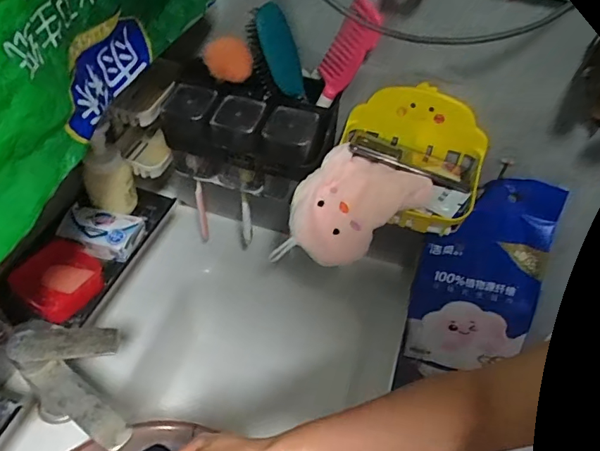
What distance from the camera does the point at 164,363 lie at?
2.541 feet

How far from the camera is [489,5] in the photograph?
57.2 cm

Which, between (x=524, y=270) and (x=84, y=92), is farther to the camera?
(x=524, y=270)

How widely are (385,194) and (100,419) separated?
423 mm

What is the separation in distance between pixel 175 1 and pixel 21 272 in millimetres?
381

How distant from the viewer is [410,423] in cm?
45.2

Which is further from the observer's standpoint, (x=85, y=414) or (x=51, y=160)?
(x=85, y=414)

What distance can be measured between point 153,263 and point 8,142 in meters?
0.502

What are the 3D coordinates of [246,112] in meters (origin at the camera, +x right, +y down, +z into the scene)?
(-0.069, -0.147, 0.634)

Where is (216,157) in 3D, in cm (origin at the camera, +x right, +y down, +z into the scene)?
(-11.1, -9.1, 65.0)

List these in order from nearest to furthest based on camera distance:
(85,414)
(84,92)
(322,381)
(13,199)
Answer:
(13,199), (84,92), (85,414), (322,381)

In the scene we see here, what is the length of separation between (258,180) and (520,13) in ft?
1.252

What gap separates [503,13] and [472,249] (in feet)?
1.099

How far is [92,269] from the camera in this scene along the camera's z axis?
24.68 inches

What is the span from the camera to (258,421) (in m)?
0.791

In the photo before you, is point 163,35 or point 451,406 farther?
point 163,35

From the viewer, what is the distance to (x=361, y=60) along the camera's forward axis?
63.9cm

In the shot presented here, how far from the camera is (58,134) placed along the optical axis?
400 millimetres

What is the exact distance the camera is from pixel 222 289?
34.89 inches

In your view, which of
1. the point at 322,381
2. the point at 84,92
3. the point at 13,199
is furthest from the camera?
the point at 322,381

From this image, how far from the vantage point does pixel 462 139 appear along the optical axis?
67.9 centimetres

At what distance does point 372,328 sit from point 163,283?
1.190 feet

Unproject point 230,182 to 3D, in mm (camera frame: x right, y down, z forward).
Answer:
(-99, -62, 695)
